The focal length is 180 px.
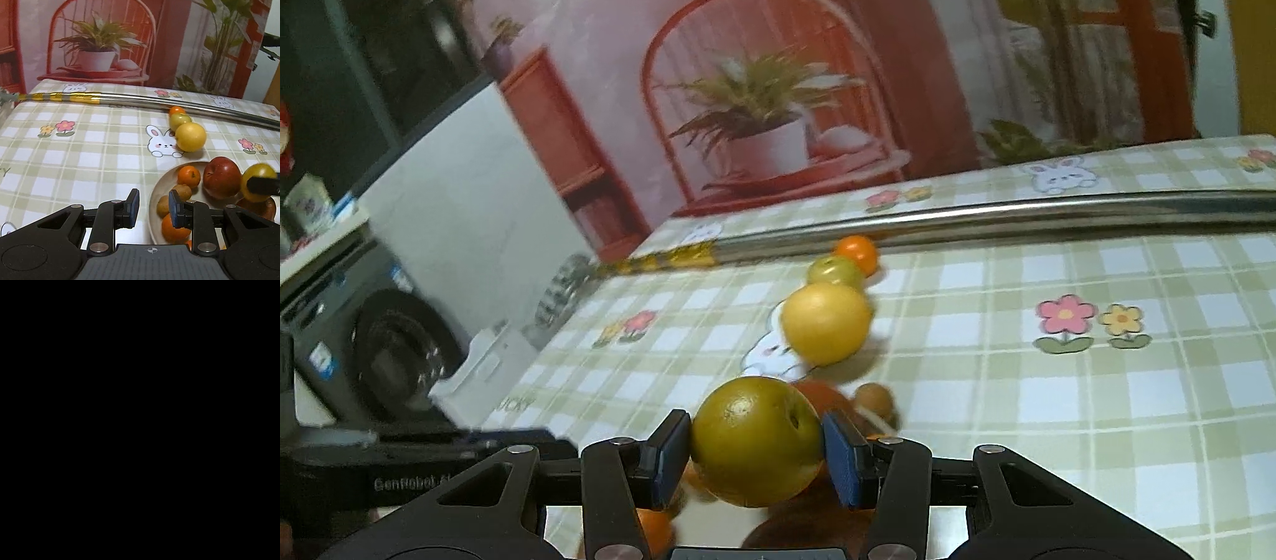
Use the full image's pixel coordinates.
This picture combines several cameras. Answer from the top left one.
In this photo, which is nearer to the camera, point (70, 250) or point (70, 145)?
point (70, 250)

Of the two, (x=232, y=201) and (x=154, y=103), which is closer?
(x=232, y=201)

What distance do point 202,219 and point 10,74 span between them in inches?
34.14

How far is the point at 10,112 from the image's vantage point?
17.47 inches

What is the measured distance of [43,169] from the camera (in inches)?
10.58

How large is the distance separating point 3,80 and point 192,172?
84.6 cm

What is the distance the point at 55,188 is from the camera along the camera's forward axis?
9.69 inches

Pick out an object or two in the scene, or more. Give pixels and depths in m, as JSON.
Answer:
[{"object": "big yellow fruit", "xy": [190, 136], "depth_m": 0.312}, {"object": "plate", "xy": [156, 200], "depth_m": 0.231}, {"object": "long metal pole", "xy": [205, 107], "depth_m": 0.442}, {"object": "green fruit", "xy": [180, 120], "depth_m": 0.357}]

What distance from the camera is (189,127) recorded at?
0.317 metres

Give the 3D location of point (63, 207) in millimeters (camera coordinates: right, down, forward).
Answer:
(-108, 91, 225)

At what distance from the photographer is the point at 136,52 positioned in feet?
2.186

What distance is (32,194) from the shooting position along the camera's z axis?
0.231 meters

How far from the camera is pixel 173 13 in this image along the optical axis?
0.568 m

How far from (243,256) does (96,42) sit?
733 mm

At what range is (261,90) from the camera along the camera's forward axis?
1063 millimetres

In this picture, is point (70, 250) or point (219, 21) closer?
point (70, 250)

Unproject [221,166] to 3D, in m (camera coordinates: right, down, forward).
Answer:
(0.113, 0.037, 0.235)
